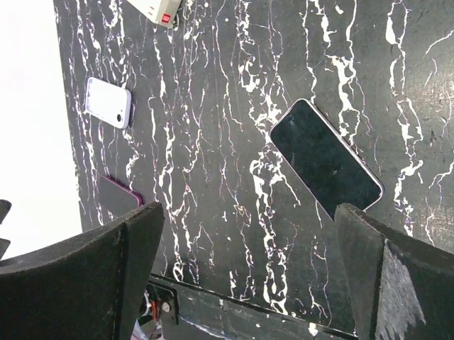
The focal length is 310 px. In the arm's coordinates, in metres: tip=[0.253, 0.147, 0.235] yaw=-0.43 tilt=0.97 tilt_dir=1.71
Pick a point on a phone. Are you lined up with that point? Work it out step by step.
Phone: pixel (341, 182)
Where the gripper would land if lowered straight down: (382, 172)
Offset right in the picture ≈ -0.042 m
Offset up in the picture ≈ -0.014 m
Picture right, in the arm's axes = (cos(yaw), sin(yaw)) = (cos(-0.43), sin(-0.43)) = (0.909, -0.417)
Picture up, in the arm's axes = (-sin(yaw), cos(yaw)) = (0.417, 0.909)
Move = offset right × picture right + offset up × picture up = -0.042 × (0.909, -0.417) + (-0.014) × (0.417, 0.909) = (-0.044, 0.005) m
New position = tip + move = (0.253, 0.147) + (-0.044, 0.005) = (0.209, 0.152) m
Distance to move = √((-0.044)² + 0.005²) = 0.044 m
Lined up (within 0.02 m)? 0.044 ≥ 0.02, so no
